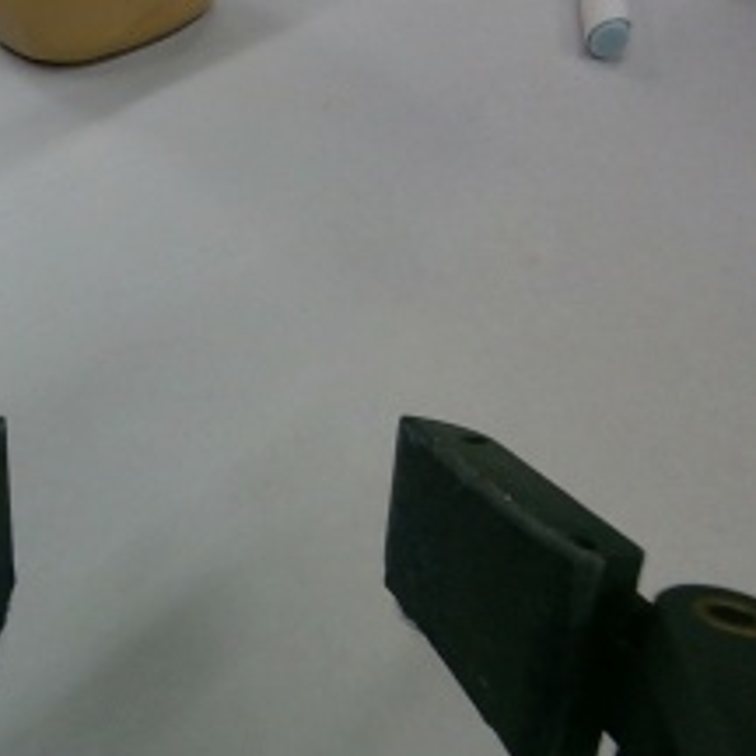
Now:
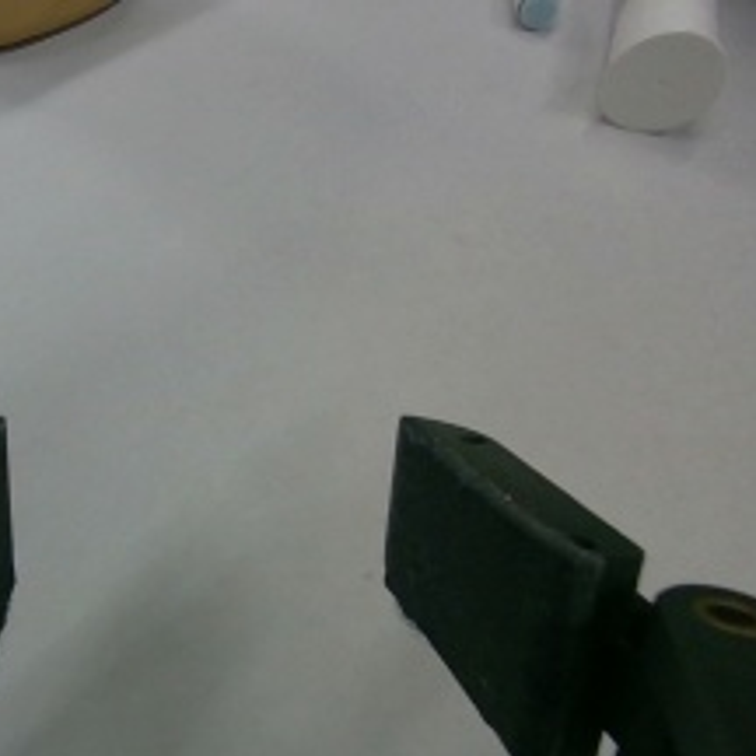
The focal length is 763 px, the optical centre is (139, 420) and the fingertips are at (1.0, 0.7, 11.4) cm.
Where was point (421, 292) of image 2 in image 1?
[490, 310]
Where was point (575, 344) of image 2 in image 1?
[644, 365]
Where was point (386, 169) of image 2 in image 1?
[458, 191]
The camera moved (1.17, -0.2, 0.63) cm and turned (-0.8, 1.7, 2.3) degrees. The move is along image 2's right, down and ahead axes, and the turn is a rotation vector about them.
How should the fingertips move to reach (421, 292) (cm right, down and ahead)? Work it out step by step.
Same point in image 1: (490, 310)
Lens distortion: small
With the camera's turn undone = (490, 310) rotated by (0.8, -1.7, -2.3) degrees = (459, 287)
Shift in x = 459 - 421 = 38 px
Pixels from centre = 459 - 139 = 320 px
Depth = (focal length * move right - pixels from centre * move ahead) / shift = (763 * 1.17 - 320 * 0.63) / 38 = (892.71 - 201.6) / 38 = 691.11 / 38 = 18.2 cm
Right of the camera = (x - centre x) * depth / focal length = (421 - 139) * 18.2 / 763 = 6.7 cm
Down from the camera = (y - centre y) * depth / focal length = (292 - 420) * 18.2 / 763 = -3.1 cm
From the fingertips = (right, down, depth) - fingertips = (6.7, -3.1, 18.2) - (1.0, 0.7, 11.4) = (5.7, -3.8, 6.8) cm
Would closing now pinch that exact spot? no
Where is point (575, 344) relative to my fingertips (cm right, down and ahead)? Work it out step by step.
Same point in image 1: (644, 365)
Lens distortion: small
With the camera's turn undone = (644, 365) rotated by (0.8, -1.7, -2.3) degrees = (610, 336)
Shift in x = 610 - 575 = 35 px
Pixels from centre = 610 - 139 = 471 px
Depth = (focal length * move right - pixels from centre * move ahead) / shift = (763 * 1.17 - 471 * 0.63) / 35 = (892.71 - 296.73) / 35 = 595.98 / 35 = 17.0 cm
Right of the camera = (x - centre x) * depth / focal length = (575 - 139) * 17.0 / 763 = 9.7 cm
Down from the camera = (y - centre y) * depth / focal length = (344 - 420) * 17.0 / 763 = -1.7 cm
From the fingertips = (right, down, depth) - fingertips = (9.7, -1.7, 17.0) - (1.0, 0.7, 11.4) = (8.7, -2.4, 5.6) cm
Would closing now pinch that exact spot? no
